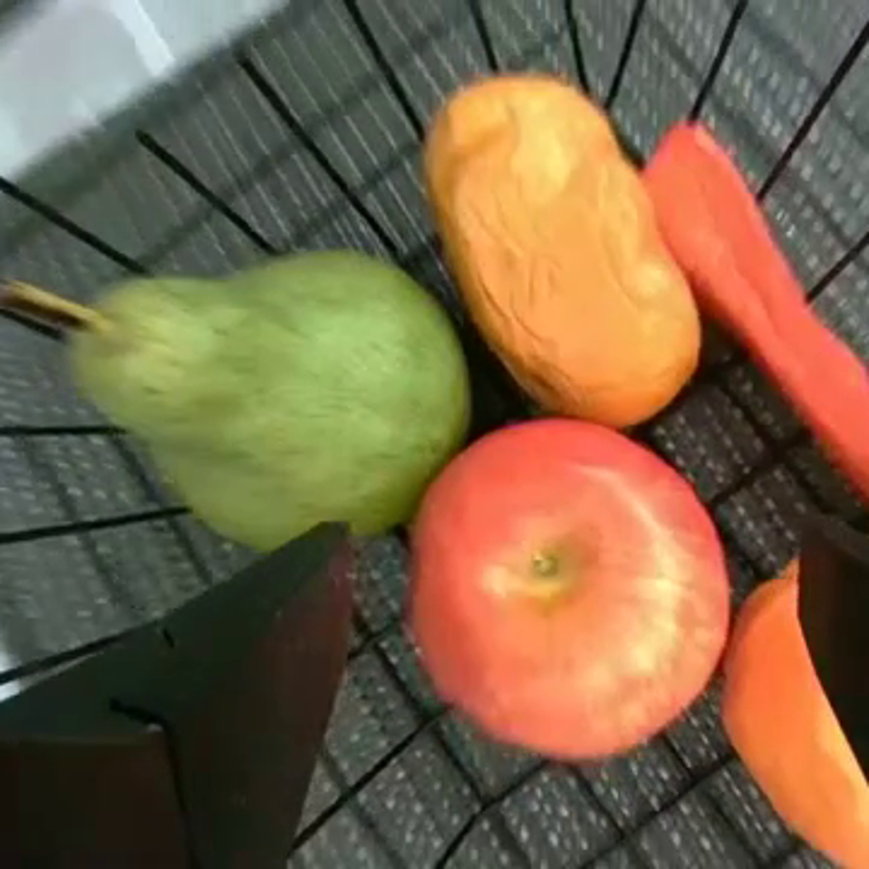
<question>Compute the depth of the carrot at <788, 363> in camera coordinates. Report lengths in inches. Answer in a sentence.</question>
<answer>The range from the camera to the carrot at <788, 363> is 8 inches.</answer>
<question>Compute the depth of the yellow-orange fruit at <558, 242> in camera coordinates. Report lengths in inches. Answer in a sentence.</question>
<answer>The range from the camera to the yellow-orange fruit at <558, 242> is 7 inches.</answer>
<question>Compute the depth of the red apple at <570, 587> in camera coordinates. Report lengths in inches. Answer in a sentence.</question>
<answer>The range from the camera to the red apple at <570, 587> is 6 inches.</answer>
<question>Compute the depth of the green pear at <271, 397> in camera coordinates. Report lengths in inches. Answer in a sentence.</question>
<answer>The range from the camera to the green pear at <271, 397> is 6 inches.</answer>
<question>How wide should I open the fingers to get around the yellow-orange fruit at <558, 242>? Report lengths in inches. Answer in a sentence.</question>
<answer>A grasp on the yellow-orange fruit at <558, 242> requires a jaw opening of about 2 inches.</answer>
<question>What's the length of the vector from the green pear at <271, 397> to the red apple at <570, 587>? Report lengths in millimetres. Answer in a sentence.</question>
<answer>The straight-line distance between the green pear at <271, 397> and the red apple at <570, 587> is 72 millimetres.</answer>
